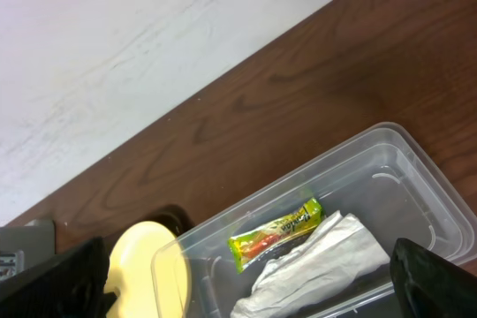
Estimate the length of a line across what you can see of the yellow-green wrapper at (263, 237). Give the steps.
Real span ≈ 12.7 cm
Edge pixels: (233, 256), (320, 205)
Apparent span = √((320 − 233)² + (256 − 205)²) = 101 px
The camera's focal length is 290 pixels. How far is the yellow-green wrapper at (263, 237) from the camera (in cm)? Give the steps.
Depth = focal length × real span / apparent span = 290 × 12.7 / 101 = 36.5 cm
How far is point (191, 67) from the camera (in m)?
0.489
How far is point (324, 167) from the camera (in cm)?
33.3
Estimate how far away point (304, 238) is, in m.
0.350
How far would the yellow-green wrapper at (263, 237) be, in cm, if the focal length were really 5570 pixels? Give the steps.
Depth = focal length × real span / apparent span = 5570 × 12.7 / 101 = 700.4 cm
